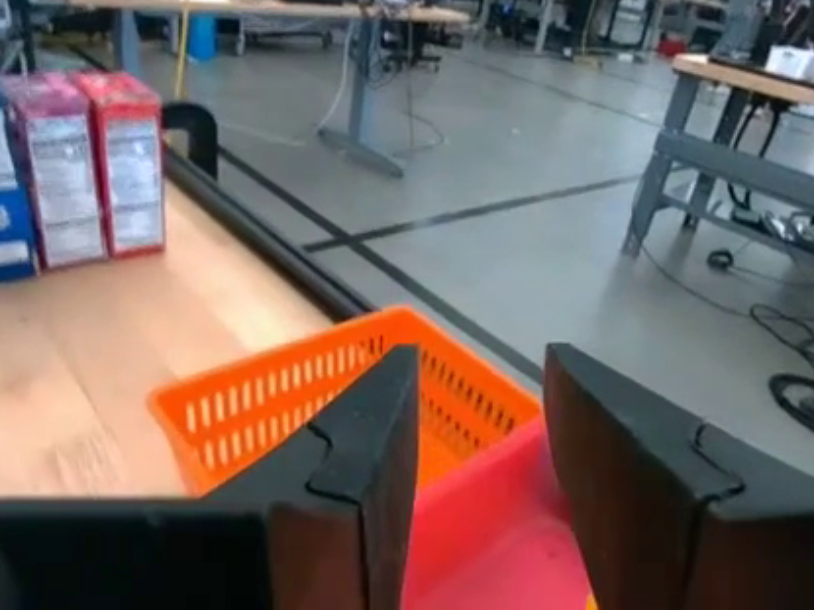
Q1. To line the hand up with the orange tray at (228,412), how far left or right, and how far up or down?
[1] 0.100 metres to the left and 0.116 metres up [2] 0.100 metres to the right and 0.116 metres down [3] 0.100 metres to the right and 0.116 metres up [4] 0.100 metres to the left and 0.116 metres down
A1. 4

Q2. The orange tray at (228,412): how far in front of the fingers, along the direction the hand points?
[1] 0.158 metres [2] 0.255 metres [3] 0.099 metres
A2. 1

